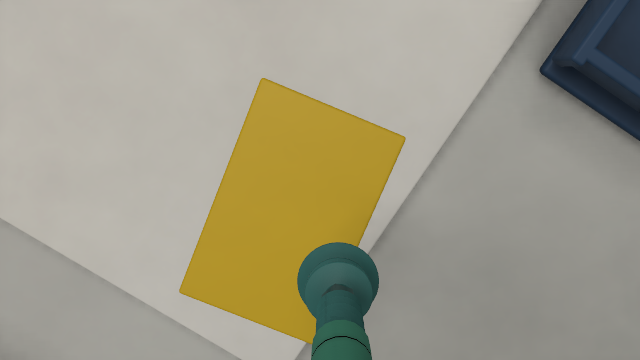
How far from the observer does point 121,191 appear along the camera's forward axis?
0.33m

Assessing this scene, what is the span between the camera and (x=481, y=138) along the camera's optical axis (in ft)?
1.07

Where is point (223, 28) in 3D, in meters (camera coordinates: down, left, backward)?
(-0.084, 0.053, -0.312)

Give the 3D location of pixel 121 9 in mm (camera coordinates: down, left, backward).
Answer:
(-94, 109, -310)

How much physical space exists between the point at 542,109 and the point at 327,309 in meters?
0.20

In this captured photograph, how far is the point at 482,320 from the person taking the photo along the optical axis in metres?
0.35

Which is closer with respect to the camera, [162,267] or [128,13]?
[128,13]

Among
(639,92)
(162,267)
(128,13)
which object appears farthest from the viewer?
(162,267)

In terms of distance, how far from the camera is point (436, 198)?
0.33m

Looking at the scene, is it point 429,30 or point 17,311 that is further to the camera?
point 17,311

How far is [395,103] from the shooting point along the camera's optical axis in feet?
1.04

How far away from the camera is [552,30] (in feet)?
1.03

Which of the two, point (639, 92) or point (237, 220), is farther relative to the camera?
point (237, 220)

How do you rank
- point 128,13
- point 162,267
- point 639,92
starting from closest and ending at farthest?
point 639,92, point 128,13, point 162,267

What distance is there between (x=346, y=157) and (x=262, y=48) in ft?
0.25

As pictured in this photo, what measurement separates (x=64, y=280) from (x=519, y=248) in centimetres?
27.6

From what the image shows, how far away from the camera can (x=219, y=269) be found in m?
0.34

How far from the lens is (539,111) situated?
32.2 centimetres

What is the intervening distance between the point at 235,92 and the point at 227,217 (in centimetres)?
7.3

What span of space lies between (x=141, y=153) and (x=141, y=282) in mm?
79

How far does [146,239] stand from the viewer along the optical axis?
1.100 ft

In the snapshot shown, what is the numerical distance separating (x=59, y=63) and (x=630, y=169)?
1.088ft

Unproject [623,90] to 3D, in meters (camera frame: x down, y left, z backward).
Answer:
(-0.046, -0.156, -0.291)
